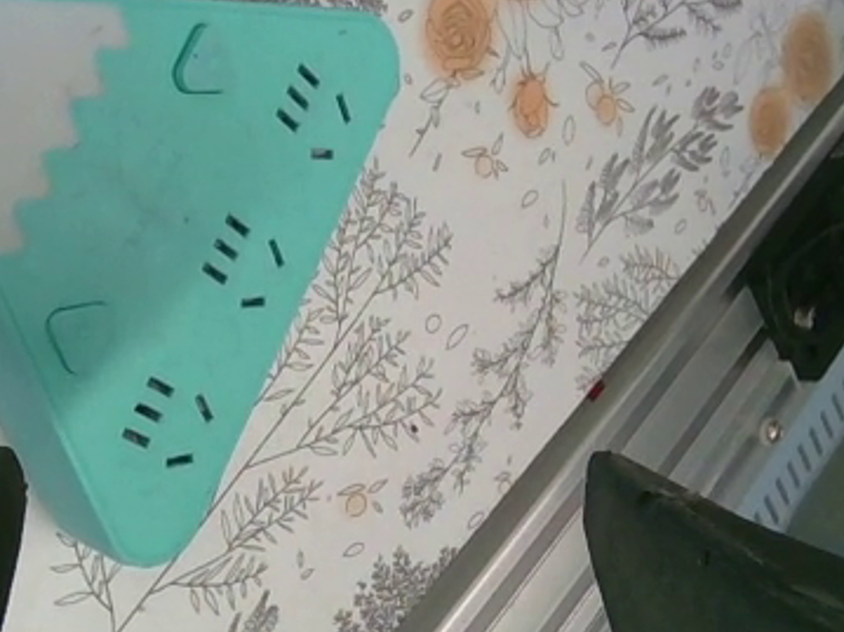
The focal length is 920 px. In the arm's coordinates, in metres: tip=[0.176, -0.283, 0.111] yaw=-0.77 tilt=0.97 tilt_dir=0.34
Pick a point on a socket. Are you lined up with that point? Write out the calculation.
Socket: at (121, 172)
Going straight down, the gripper lands at: (139, 426)
Offset right in the picture: about -0.008 m
Offset up in the picture: about 0.054 m
Picture right, in the arm's axes = (cos(yaw), sin(yaw)) = (cos(-0.77), sin(-0.77)) = (0.718, -0.696)
Picture up, in the arm's axes = (-sin(yaw), cos(yaw)) = (0.696, 0.718)
Move = offset right * picture right + offset up * picture up = -0.008 * (0.718, -0.696) + 0.054 * (0.696, 0.718) = (0.032, 0.044) m
Target = tip + move = (0.176, -0.283) + (0.032, 0.044) = (0.208, -0.239) m
Length of the move = sqrt(0.032^2 + 0.044^2) = 0.054 m
Lined up (within 0.02 m)? 0.054 >= 0.02, so no
